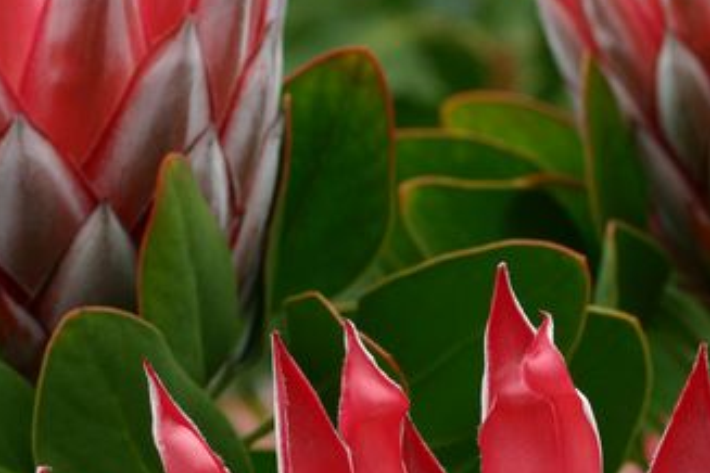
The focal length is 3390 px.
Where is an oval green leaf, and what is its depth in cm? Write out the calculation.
Position in the image: (333, 176)
Opposite edges: (313, 287), (355, 48)
Size in pixels = √((355 - 313)² + (287 - 48)²) = 243 px
Actual size ≈ 4.1 cm
Distance from the camera = focal length · actual size / size in pixels = 3390 · 4.1 / 243 = 57.2 cm
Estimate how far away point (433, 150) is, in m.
0.640
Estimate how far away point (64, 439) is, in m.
0.520
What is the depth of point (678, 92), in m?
0.597
